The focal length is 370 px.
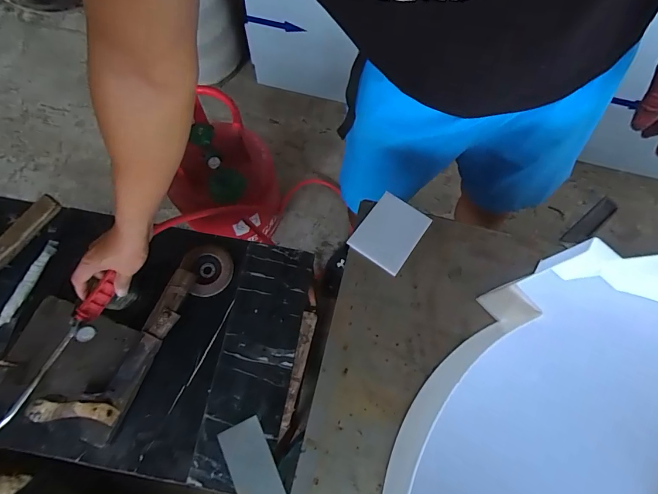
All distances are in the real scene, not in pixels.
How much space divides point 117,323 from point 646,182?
181.0cm

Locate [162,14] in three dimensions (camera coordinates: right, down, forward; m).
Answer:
(-0.125, -0.175, 0.276)

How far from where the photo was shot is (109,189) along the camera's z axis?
1.379m

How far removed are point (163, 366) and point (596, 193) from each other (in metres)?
1.553

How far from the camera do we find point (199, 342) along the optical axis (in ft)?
2.100

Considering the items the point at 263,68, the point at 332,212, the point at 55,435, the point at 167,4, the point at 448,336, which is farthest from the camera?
the point at 263,68

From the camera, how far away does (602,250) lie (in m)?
0.411

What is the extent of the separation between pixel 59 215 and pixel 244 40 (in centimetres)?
112.9

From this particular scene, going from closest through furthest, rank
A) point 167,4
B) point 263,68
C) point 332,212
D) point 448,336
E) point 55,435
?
point 167,4 < point 448,336 < point 55,435 < point 332,212 < point 263,68

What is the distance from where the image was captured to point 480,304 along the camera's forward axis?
495 mm

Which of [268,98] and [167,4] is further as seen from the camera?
[268,98]

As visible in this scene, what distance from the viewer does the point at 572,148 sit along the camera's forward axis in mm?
617

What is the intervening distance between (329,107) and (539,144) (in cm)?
102.7

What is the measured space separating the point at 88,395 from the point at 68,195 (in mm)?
1003

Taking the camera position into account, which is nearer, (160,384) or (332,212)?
(160,384)

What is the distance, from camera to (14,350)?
1.981 feet

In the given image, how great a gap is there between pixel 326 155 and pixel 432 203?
447 millimetres

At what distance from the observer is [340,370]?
469 millimetres

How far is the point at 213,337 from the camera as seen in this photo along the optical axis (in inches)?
25.34

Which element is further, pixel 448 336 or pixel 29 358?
pixel 29 358

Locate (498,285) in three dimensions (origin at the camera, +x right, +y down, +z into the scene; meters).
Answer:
(0.231, 0.053, 0.498)

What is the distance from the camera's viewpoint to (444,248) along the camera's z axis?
1.701 ft

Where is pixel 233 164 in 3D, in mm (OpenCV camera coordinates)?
(-230, -199, 880)
